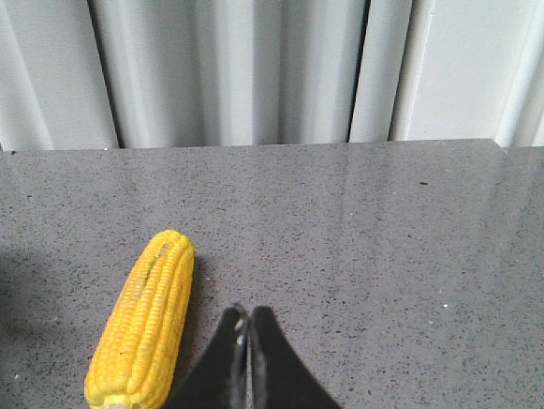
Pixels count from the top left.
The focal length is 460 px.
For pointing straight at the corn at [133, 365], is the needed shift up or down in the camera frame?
Should be down.
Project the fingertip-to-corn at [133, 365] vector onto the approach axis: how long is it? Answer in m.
Approx. 0.118 m.
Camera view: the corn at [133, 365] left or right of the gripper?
Hmm, left.
